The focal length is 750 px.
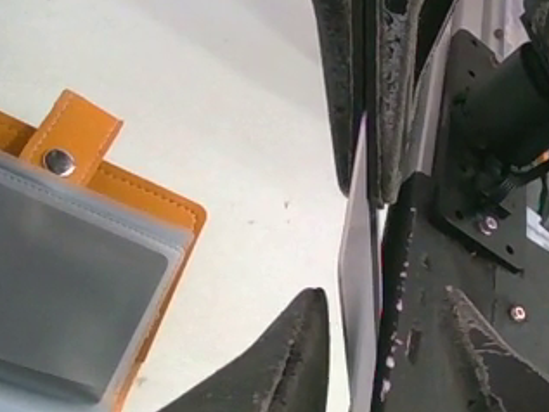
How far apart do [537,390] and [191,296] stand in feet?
0.731

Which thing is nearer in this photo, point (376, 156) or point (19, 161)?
point (376, 156)

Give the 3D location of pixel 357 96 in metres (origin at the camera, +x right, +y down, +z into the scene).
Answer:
(0.016, -0.021, 0.142)

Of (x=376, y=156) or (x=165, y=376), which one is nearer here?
(x=376, y=156)

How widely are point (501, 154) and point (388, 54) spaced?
0.333 metres

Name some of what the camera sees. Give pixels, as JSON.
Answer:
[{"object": "thin pale credit card", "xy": [355, 255]}]

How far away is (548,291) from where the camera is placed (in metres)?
0.428

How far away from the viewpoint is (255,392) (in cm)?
9.2

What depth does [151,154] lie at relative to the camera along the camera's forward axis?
1.077ft

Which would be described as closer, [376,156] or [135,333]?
[376,156]

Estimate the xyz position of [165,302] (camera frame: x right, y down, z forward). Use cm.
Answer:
(-3.6, 3.2, 25.8)

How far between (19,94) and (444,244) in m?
0.223

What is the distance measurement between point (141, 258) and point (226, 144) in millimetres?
120

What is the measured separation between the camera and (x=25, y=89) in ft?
1.024

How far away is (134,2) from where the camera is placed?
37.3 centimetres

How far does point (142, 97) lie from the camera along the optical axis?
1.129 feet

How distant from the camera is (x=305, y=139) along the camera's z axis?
389mm

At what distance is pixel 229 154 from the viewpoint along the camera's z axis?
354 mm
